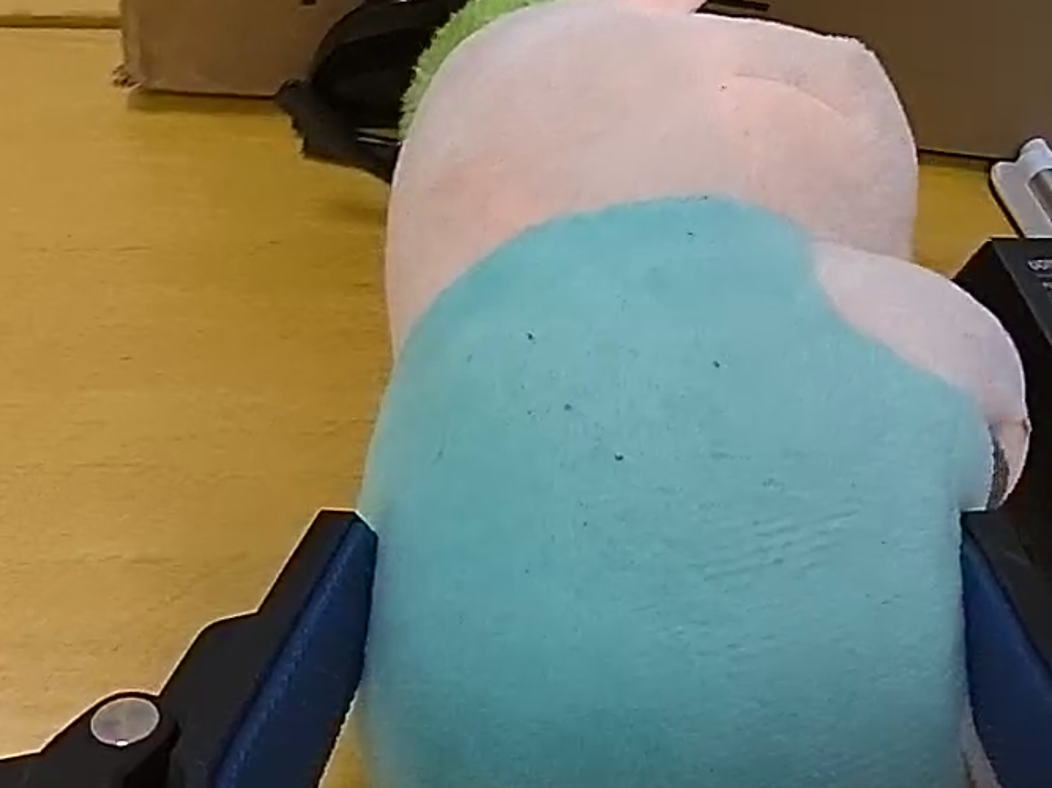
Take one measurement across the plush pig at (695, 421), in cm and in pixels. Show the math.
Real size ~ 8.0 cm
Opposite edges: (368, 464), (1020, 380)
Apparent size = sqrt((1020 - 368)**2 + (464 - 380)**2) = 657 px
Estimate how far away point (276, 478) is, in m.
0.162
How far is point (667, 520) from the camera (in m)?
0.091
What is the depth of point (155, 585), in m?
0.140
